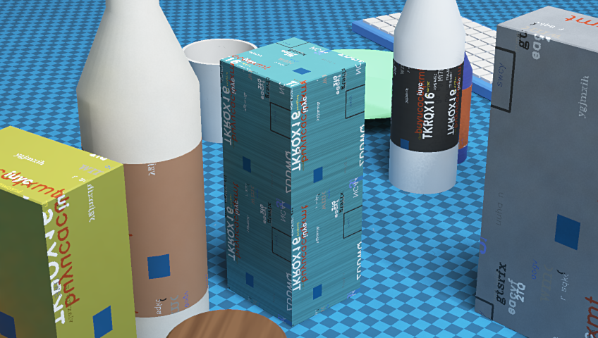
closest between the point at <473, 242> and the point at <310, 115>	The point at <310, 115>.
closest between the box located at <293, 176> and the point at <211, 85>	The box located at <293, 176>.
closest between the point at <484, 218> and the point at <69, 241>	The point at <69, 241>.
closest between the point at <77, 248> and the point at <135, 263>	The point at <77, 248>.
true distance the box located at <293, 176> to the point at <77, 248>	0.17 meters.
